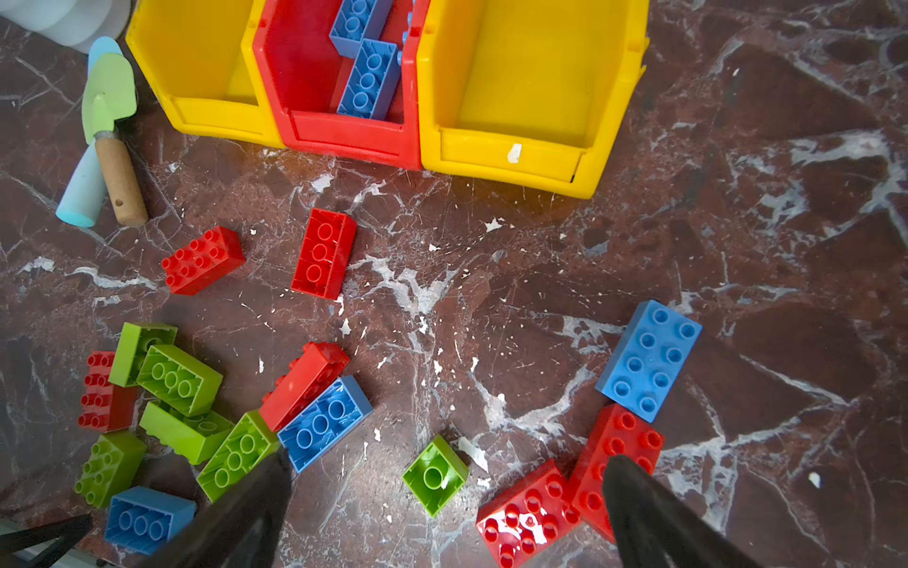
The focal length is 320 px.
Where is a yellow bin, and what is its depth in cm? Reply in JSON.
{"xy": [528, 69], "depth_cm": 25.5}
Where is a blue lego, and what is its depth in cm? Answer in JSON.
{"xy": [660, 336], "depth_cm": 19.8}
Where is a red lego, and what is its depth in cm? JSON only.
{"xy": [213, 257], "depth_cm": 27.2}
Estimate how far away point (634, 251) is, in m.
0.225
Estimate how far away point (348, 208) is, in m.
0.277
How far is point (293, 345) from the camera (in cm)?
27.2
